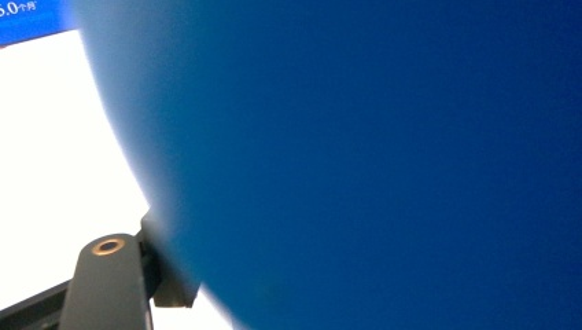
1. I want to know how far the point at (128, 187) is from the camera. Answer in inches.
7.2 inches
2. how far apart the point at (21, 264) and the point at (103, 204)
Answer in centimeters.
4.5 centimeters
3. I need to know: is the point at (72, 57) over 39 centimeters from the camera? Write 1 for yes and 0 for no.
0
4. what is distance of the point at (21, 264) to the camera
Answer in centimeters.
14.9 centimeters
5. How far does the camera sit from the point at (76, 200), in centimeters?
17.5 centimeters
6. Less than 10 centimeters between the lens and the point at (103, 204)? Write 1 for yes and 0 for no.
0
